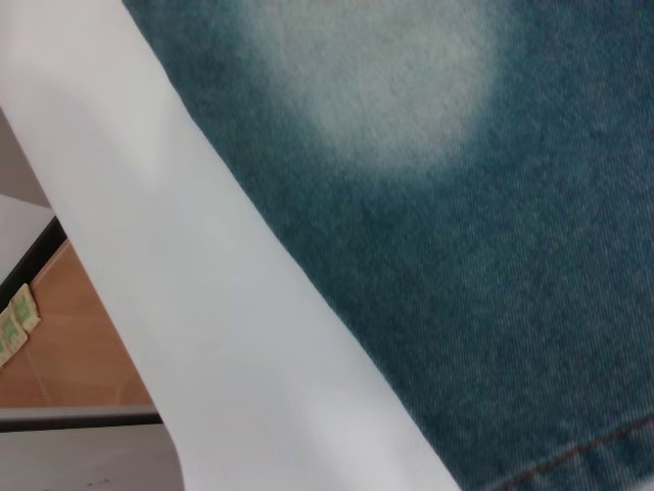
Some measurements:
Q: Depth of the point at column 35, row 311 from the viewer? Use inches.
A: About 57.2in.
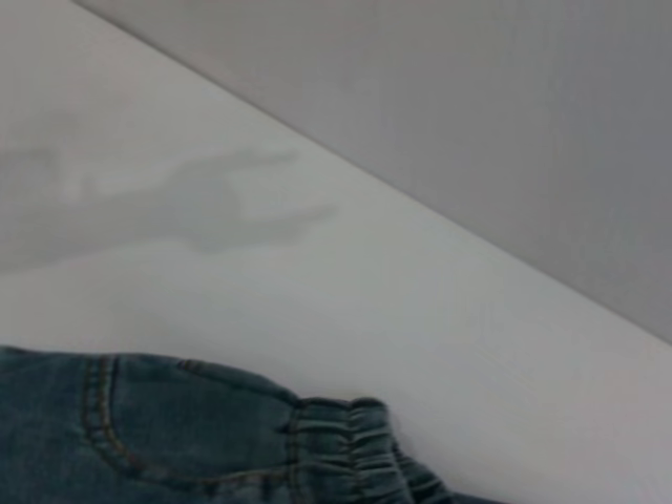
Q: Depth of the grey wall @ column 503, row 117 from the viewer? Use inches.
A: About 13.1in.
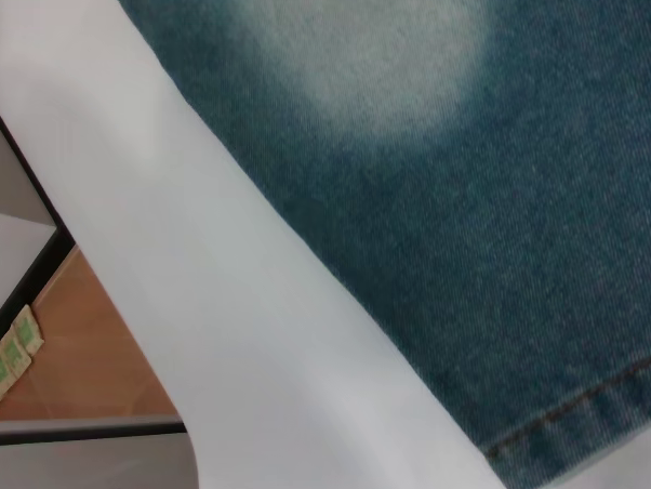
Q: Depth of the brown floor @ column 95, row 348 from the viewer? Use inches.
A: About 54.8in.
